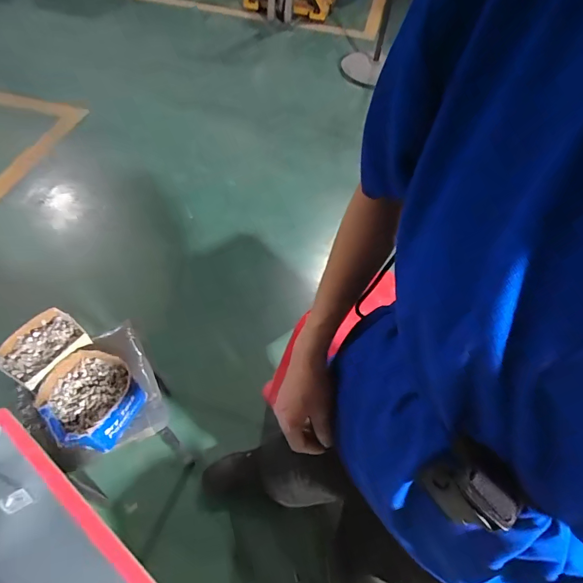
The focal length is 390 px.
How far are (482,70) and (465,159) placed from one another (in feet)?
0.132

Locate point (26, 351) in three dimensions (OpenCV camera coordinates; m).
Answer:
(-0.508, 0.115, 0.754)

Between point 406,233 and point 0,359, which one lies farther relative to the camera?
point 0,359

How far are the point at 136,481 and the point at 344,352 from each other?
94.5 cm

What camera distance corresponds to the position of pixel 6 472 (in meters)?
0.440

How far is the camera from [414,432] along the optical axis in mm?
314

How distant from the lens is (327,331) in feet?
1.461

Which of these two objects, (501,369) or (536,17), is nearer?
(536,17)

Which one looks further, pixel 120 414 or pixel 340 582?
pixel 340 582

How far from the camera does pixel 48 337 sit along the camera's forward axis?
771mm

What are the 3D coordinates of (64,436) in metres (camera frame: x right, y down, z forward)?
(-0.397, 0.252, 0.687)

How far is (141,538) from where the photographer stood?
3.592 ft

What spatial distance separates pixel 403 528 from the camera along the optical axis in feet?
1.192

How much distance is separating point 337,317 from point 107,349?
65.7 centimetres

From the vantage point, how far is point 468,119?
19.7 cm

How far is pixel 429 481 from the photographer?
26.9cm

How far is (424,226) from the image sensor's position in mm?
239

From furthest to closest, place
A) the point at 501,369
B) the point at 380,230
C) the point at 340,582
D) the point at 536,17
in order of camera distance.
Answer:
the point at 340,582 → the point at 380,230 → the point at 501,369 → the point at 536,17

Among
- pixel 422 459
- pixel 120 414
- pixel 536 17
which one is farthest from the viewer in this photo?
pixel 120 414

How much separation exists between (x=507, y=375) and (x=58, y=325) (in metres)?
0.823

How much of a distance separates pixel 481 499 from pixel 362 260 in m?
0.255

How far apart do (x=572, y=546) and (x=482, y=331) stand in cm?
18.3

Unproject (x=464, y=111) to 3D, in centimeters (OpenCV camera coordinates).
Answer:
(8.7, -9.1, 19.8)
